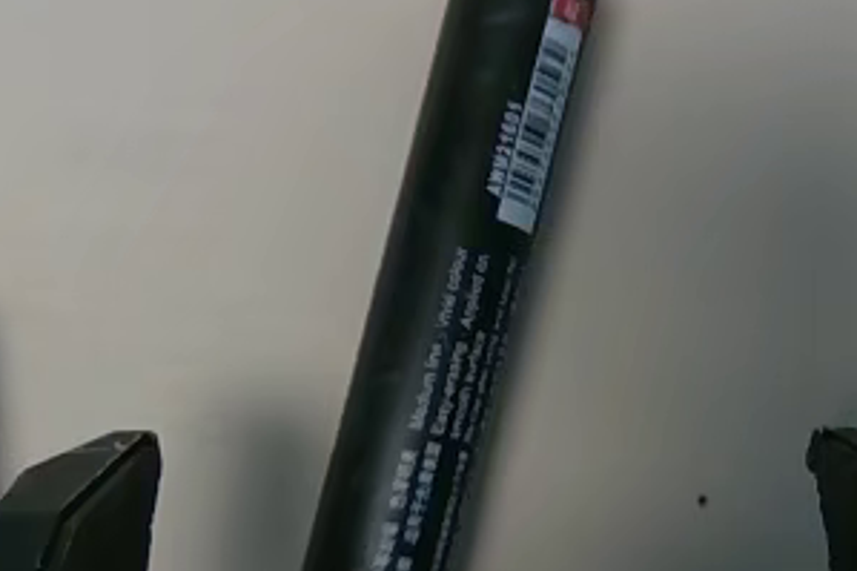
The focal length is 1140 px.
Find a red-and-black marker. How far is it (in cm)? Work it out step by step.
Position in the image: (520, 7)
Edge pixels: (351, 390), (482, 421)
Apparent span = √((482 − 351)² + (421 − 390)²) = 135 px
Actual span ≈ 1.6 cm
Distance from the camera = focal length × actual span ÷ apparent span = 1140 × 1.6 ÷ 135 = 13.5 cm
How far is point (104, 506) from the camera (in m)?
0.105
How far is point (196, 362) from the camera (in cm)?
15.2
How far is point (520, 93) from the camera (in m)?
0.138
